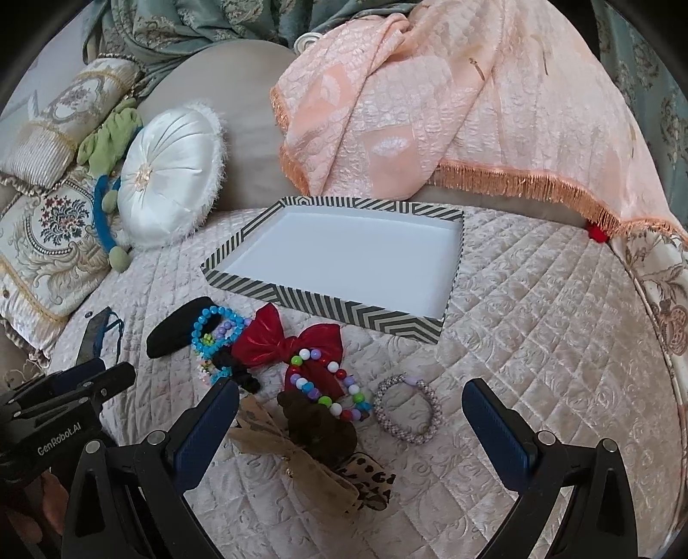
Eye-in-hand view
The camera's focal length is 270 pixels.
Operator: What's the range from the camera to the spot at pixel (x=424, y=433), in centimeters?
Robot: 18 cm
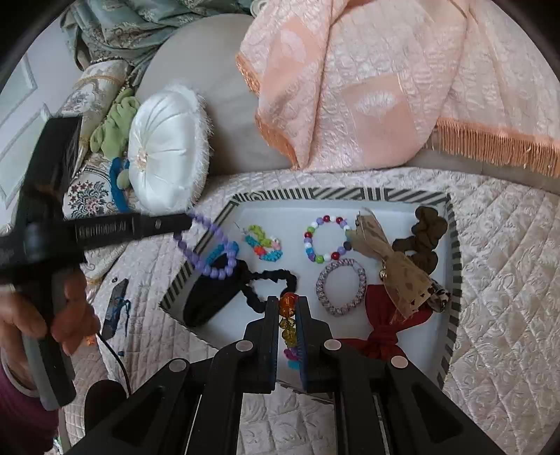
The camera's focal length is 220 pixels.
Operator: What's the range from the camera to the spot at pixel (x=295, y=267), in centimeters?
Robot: 25 cm
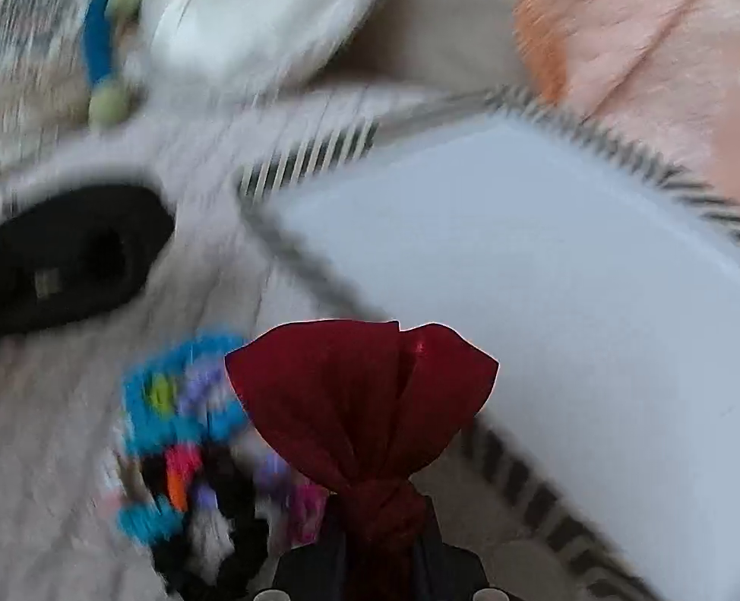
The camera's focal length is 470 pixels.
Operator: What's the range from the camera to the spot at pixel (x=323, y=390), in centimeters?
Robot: 11 cm
